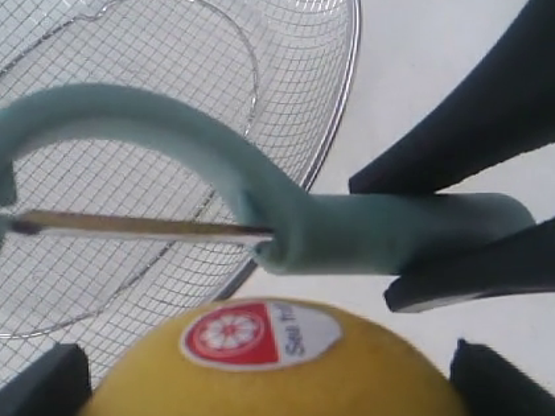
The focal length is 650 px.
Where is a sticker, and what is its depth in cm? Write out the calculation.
Position in the image: (262, 334)
Edges: (183, 336), (341, 336)
Size in the image = 341 - 183 = 158 px
True size ≈ 2.5 cm
Depth = focal length * true size / size in the image = 650 * 2.5 / 158 = 10.3 cm
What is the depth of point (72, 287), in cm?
30.4
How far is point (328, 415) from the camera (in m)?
0.085
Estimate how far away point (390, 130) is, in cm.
36.2
